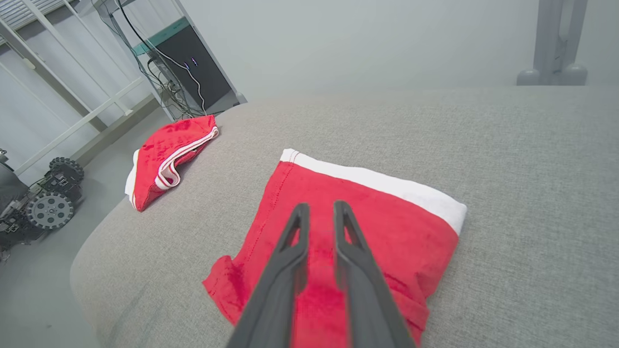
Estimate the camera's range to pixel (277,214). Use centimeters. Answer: Approx. 23.0 centimeters.
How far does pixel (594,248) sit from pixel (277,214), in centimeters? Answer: Approx. 21.9 centimeters.
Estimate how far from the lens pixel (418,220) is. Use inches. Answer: Approx. 7.2 inches.
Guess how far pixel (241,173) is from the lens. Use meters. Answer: Approx. 0.393 meters.
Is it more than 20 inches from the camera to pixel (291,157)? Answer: Nope.
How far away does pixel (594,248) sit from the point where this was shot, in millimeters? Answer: Approx. 158 millimeters.
